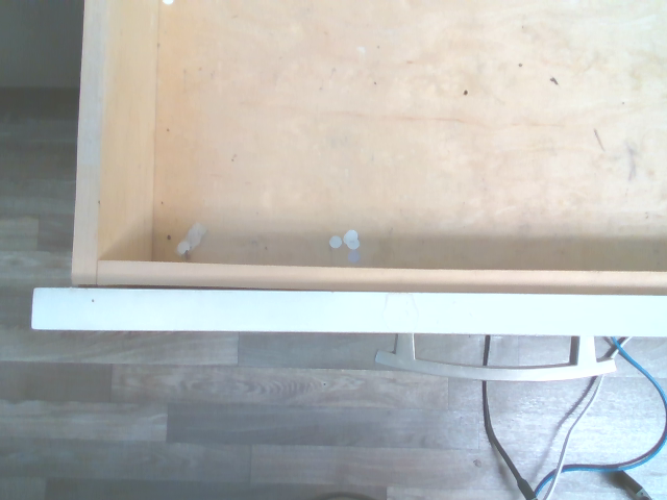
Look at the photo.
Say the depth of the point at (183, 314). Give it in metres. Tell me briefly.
Around 0.301 meters.
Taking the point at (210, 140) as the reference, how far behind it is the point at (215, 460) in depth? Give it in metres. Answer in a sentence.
The point at (215, 460) is 0.682 meters farther back.
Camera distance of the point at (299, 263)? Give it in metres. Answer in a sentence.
It's 0.406 meters away.
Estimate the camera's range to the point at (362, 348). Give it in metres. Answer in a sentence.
The camera is 1.104 meters from the point at (362, 348).
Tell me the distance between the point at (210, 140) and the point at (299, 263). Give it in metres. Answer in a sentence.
My estimate is 0.099 meters.
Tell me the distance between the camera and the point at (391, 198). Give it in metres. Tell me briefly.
0.410 meters.
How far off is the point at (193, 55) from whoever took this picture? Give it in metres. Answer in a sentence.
It's 0.416 meters away.
